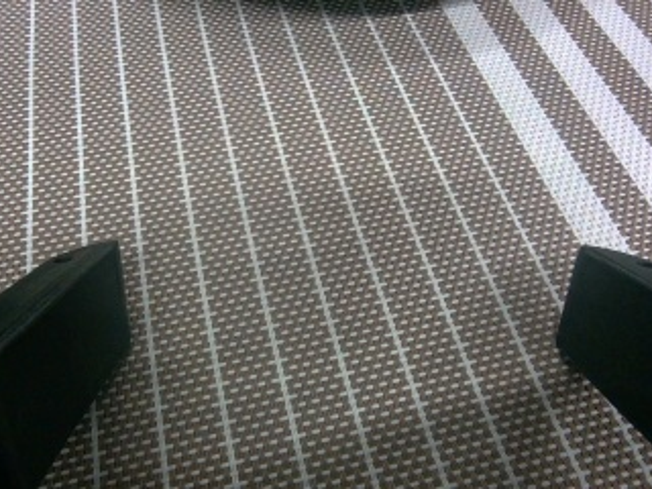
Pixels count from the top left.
Input: distance from camera to the spot at [498, 288]? Answer in cm. A rough figure will do.
Output: 10 cm
Input: How distant is the spot at [3, 125] from the spot at [400, 88]? Answer in cm. A rough figure will do.
Output: 11 cm
Input: How far from the camera would you say the spot at [494, 135] is? Answer in cm. A rough figure will do.
Output: 12 cm
Input: What's the camera depth reading for the spot at [9, 253]? Answer in cm. A rough figure will do.
Output: 10 cm
Input: Could you estimate how far the spot at [386, 286] is from the camera? Answer in cm. A rough figure will do.
Output: 10 cm
Input: Could you estimate how far the spot at [400, 88] is from the camera? Answer in cm. A rough figure will do.
Output: 13 cm
